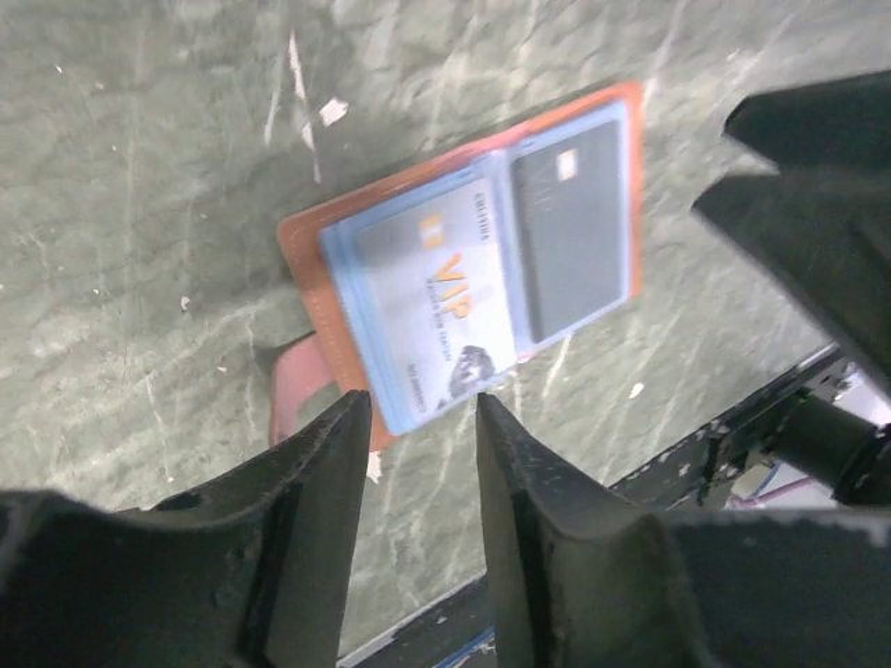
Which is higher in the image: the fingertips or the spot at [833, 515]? The fingertips
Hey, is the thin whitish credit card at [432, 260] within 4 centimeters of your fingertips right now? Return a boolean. False
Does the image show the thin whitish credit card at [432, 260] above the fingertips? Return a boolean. True
